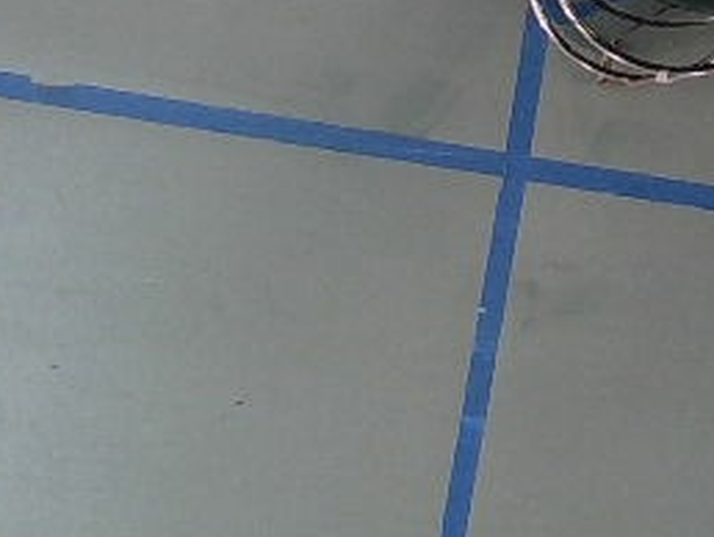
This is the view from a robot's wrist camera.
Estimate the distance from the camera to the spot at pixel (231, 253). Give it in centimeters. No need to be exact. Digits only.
51
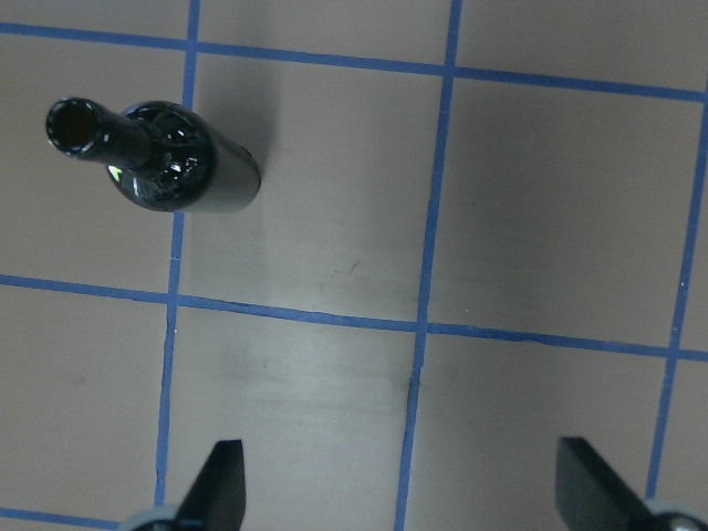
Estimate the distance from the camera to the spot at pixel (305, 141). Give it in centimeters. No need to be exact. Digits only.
48
